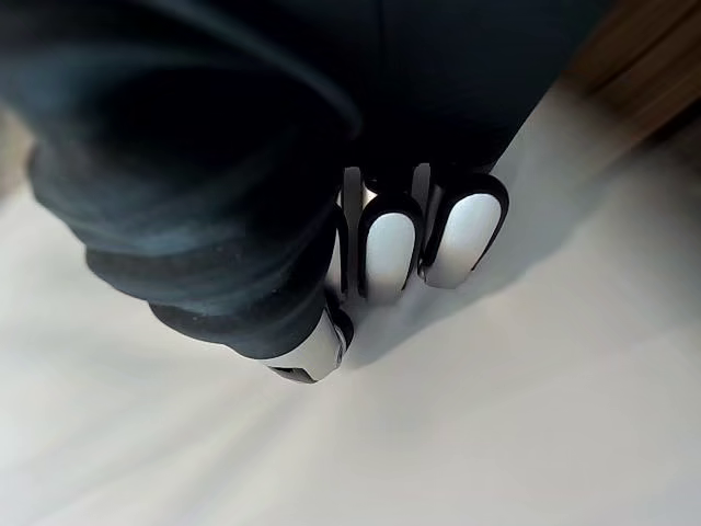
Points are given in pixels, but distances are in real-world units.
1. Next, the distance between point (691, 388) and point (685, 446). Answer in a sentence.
A string stretched from point (691, 388) to point (685, 446) would measure 2.1 cm.
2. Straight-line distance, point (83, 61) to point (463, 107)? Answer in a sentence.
A straight line from point (83, 61) to point (463, 107) would be 6.7 cm long.
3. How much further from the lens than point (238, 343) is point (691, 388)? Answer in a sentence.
Taking point (238, 343) as the reference, point (691, 388) is farther away by 5.1 cm.
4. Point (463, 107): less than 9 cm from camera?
yes
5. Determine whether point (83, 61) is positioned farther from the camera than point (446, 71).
no
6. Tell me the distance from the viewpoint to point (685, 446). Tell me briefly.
Point (685, 446) is at a depth of 11.2 cm.
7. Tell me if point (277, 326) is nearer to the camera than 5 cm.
no
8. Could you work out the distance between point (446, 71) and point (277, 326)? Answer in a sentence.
Taking depth into account, point (446, 71) and point (277, 326) are 6.0 cm apart.
